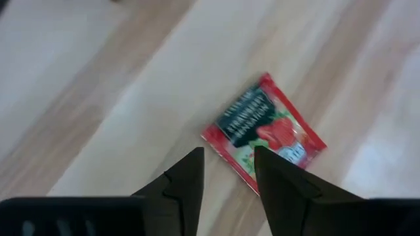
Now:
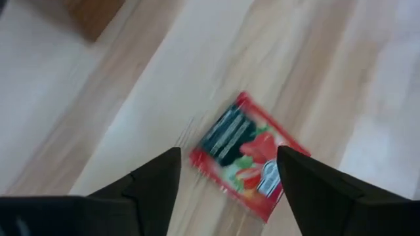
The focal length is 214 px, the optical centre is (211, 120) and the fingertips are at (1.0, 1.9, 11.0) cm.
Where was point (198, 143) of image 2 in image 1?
[214, 122]
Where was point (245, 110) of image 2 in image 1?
[265, 93]
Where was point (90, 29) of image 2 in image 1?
out of view
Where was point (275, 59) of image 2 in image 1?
[302, 44]
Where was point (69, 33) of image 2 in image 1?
out of view
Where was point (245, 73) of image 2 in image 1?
[271, 54]
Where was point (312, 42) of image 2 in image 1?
[343, 33]
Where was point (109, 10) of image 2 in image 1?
out of view
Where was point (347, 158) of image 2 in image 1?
[360, 157]
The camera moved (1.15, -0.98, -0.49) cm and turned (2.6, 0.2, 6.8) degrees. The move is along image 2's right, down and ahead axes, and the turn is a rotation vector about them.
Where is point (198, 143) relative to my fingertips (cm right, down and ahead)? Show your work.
Match in image 1: (214, 122)
Lens distortion: small
Corrected for the turn = (214, 122) rotated by (-2.6, -0.2, -6.8) degrees = (214, 131)
Disparity in x = 214 - 198 = 16 px
Pixels from centre = 214 - 211 = 3 px
Depth = (focal length · move right - pixels from centre · move ahead) / disparity = (214 · 1.15 - 3 · (-0.49)) / 16 = (246.1 - (-1.47)) / 16 = 247.57 / 16 = 15.5 cm
Right of the camera = (x - centre x) · depth / focal length = (198 - 211) · 15.5 / 214 = -0.9 cm
Down from the camera = (y - centre y) · depth / focal length = (143 - 120) · 15.5 / 214 = 1.7 cm
Offset = (right, down, depth) - fingertips = (-0.9, 1.7, 15.5) - (1.0, 1.9, 11.0) = (-1.9, -0.2, 4.5) cm
Between the fingers? no
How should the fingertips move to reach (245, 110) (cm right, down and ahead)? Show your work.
Match in image 1: (265, 93)
Lens distortion: small
Corrected for the turn = (265, 93) rotated by (-2.6, -0.2, -6.8) degrees = (261, 97)
Disparity in x = 261 - 245 = 16 px
Pixels from centre = 261 - 211 = 50 px
Depth = (focal length · move right - pixels from centre · move ahead) / disparity = (214 · 1.15 - 50 · (-0.49)) / 16 = (246.1 - (-24.5)) / 16 = 270.6 / 16 = 16.9 cm
Right of the camera = (x - centre x) · depth / focal length = (245 - 211) · 16.9 / 214 = 2.7 cm
Down from the camera = (y - centre y) · depth / focal length = (110 - 120) · 16.9 / 214 = -0.8 cm
Offset = (right, down, depth) - fingertips = (2.7, -0.8, 16.9) - (1.0, 1.9, 11.0) = (1.7, -2.7, 5.9) cm
Between the fingers? no
